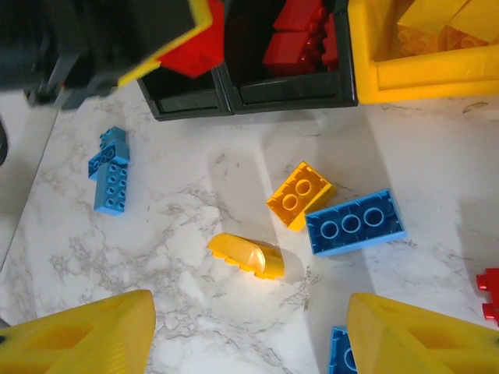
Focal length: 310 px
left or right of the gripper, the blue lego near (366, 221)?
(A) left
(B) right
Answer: (B) right
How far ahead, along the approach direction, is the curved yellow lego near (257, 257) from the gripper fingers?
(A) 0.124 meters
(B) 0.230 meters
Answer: (A) 0.124 meters
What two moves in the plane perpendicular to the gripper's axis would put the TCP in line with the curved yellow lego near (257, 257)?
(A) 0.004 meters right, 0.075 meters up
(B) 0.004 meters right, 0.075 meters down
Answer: (B) 0.004 meters right, 0.075 meters down
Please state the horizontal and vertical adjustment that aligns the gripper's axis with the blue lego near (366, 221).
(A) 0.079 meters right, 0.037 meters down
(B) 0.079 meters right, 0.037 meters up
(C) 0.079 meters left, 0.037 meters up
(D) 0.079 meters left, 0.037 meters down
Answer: (A) 0.079 meters right, 0.037 meters down
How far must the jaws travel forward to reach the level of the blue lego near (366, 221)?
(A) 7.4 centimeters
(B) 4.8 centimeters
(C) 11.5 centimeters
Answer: (C) 11.5 centimeters
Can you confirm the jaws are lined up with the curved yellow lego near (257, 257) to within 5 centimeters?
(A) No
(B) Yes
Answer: (A) No
